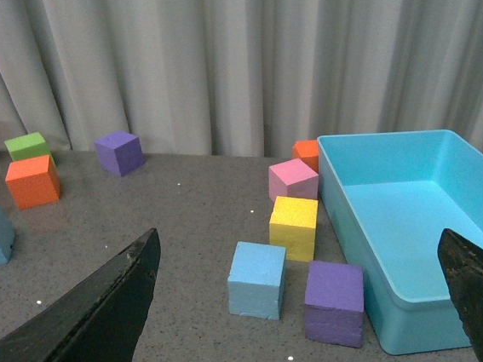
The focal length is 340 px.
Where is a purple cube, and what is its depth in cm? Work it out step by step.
Location: (335, 297)
Edge pixels: (332, 343), (336, 263)
Size in the image = sqrt((336 - 332)**2 + (343 - 263)**2) = 80 px
Physical size ~ 8.2 cm
Distance from the camera = focal length * physical size / size in the image = 340 * 8.2 / 80 = 34.8 cm
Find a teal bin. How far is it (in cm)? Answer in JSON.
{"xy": [393, 189], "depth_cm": 60.4}
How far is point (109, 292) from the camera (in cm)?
7.2
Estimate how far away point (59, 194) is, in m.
0.596
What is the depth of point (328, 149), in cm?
57.9
